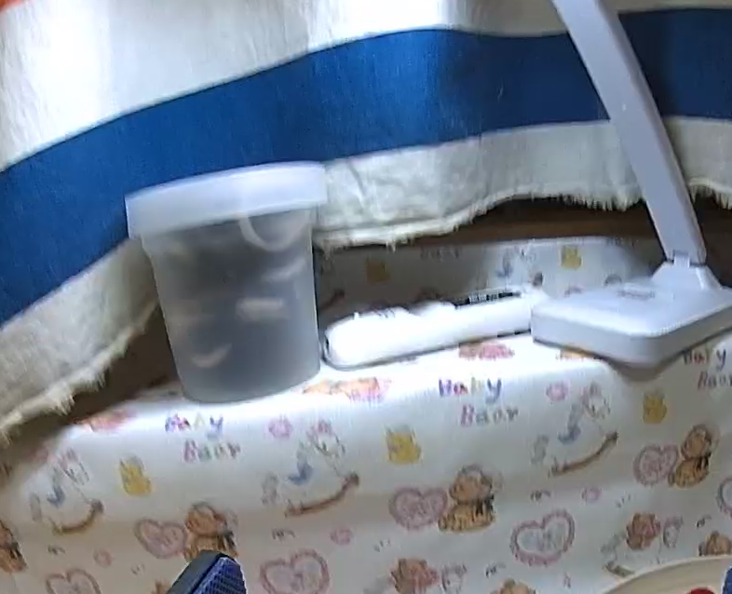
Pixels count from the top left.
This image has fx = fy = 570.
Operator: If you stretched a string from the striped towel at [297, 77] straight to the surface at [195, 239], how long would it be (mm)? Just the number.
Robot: 113
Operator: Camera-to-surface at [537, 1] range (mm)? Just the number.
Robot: 334
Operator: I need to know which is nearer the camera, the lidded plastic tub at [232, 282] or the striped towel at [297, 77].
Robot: lidded plastic tub
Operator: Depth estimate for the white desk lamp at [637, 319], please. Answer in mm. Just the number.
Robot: 262
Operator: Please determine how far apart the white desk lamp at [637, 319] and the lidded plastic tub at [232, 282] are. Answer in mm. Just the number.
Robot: 198
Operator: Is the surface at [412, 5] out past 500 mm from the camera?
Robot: no
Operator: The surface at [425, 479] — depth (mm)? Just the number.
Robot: 262
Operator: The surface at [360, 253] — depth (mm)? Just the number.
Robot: 379
